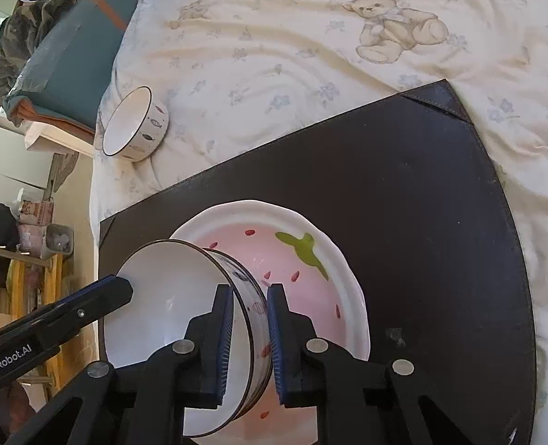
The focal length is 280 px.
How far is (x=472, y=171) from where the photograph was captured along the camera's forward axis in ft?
0.573

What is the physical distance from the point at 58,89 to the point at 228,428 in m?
0.612

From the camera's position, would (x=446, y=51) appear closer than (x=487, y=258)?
No

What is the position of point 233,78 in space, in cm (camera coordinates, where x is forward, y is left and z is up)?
(32.7, 4.9, 18.6)

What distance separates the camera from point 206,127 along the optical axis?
12.75 inches

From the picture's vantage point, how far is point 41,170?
1883 millimetres

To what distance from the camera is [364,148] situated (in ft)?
0.733

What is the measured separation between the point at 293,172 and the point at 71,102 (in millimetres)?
488

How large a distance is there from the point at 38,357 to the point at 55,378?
5.594 ft

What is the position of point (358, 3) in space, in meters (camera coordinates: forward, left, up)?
(0.256, -0.111, 0.265)

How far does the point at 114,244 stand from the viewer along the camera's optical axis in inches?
13.87

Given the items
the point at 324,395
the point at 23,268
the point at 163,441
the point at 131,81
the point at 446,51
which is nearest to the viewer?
the point at 163,441

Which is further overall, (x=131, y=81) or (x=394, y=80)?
(x=131, y=81)

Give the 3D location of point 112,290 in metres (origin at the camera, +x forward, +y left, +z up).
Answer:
(0.153, 0.102, -0.044)

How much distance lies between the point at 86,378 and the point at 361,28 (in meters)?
0.361

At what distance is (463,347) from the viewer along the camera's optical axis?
14.8cm

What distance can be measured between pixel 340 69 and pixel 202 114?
18.1cm

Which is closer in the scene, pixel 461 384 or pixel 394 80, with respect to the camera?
pixel 461 384

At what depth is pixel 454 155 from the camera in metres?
0.184

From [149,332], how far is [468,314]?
0.724 ft

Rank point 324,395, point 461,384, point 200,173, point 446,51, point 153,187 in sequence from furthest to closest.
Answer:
point 153,187
point 200,173
point 446,51
point 461,384
point 324,395

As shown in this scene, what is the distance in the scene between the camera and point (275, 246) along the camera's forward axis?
8.26 inches

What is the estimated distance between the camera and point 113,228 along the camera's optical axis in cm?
36.3
